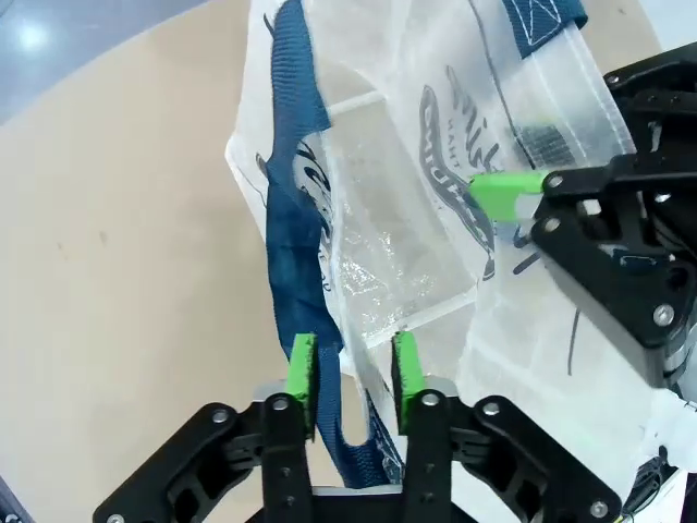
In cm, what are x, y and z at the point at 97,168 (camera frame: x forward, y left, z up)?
(33.8, 25.5, 10.0)

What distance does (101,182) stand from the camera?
0.341 m

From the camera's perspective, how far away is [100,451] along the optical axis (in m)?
0.362

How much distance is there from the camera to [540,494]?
7.4 centimetres

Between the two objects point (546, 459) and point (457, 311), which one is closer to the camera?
point (546, 459)

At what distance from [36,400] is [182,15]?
46.9 cm

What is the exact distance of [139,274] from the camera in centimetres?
35.4

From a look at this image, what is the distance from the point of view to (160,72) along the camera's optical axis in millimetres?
337

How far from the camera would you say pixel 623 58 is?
399mm

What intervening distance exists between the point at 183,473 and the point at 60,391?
407 millimetres

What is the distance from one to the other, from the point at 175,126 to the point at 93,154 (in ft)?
0.317

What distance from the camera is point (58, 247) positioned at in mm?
339

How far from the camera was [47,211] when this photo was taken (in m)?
0.334

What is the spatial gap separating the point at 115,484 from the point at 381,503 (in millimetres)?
461

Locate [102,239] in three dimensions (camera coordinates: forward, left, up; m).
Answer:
(0.346, 0.247, 0.028)

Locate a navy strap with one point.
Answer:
(295, 218)

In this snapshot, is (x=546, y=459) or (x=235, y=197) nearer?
(x=546, y=459)

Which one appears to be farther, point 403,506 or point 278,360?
point 278,360
